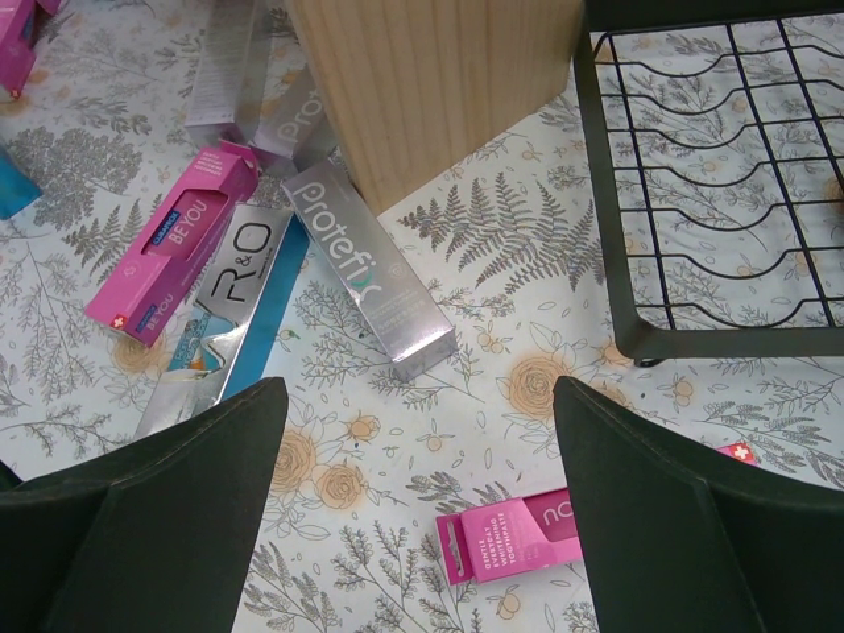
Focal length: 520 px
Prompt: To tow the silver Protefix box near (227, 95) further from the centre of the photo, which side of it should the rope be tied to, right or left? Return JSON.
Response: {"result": "left"}

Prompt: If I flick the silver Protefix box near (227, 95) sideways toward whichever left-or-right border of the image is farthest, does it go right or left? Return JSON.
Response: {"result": "right"}

